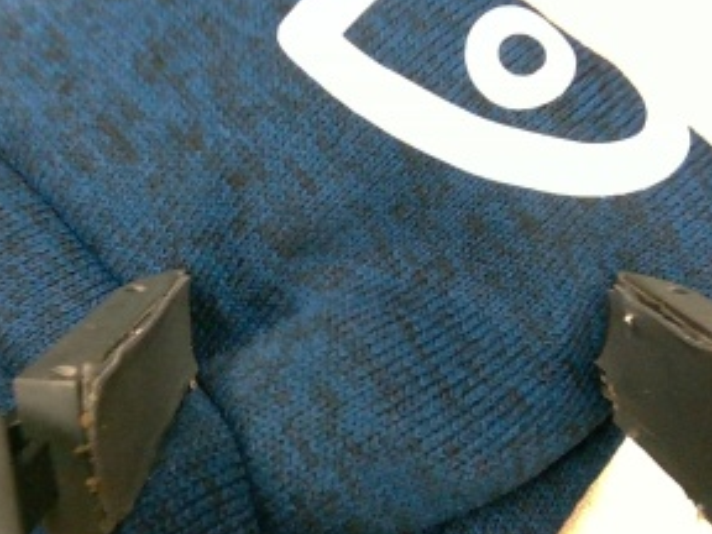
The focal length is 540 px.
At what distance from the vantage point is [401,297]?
3.90 inches

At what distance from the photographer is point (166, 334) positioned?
83mm

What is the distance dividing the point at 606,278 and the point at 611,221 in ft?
0.042

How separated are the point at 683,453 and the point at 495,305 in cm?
3.7

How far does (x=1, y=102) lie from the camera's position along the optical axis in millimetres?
129

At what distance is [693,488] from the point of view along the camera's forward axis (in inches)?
2.88

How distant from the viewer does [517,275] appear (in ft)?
0.333

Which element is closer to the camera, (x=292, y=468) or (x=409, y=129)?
(x=292, y=468)

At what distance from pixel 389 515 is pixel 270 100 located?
0.098 m

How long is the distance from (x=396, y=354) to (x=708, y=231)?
0.221 ft

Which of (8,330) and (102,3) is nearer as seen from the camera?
(8,330)

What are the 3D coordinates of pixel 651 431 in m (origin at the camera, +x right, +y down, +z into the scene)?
(0.045, 0.025, 0.082)

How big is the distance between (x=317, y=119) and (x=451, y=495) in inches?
3.51

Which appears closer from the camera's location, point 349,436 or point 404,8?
point 349,436

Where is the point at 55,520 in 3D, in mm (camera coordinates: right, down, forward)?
(-37, 31, 65)

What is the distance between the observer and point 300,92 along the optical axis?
0.134 metres

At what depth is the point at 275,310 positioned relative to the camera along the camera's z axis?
104 millimetres

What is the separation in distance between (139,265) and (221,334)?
0.021m

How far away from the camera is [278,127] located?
131mm

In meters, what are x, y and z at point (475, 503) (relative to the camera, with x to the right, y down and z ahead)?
(0.020, 0.040, 0.091)

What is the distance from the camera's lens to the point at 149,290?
8.7 centimetres
